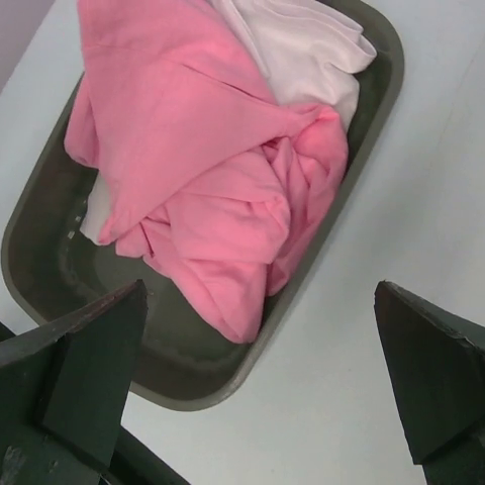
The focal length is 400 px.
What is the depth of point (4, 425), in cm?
6.9
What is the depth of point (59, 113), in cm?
42.8
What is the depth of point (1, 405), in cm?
6.8
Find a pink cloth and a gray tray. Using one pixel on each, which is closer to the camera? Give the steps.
Pink cloth: at (223, 177), depth ~ 32.8 cm
Gray tray: at (55, 272), depth ~ 39.5 cm
Comparison: 32.8 < 39.5
Answer: pink cloth
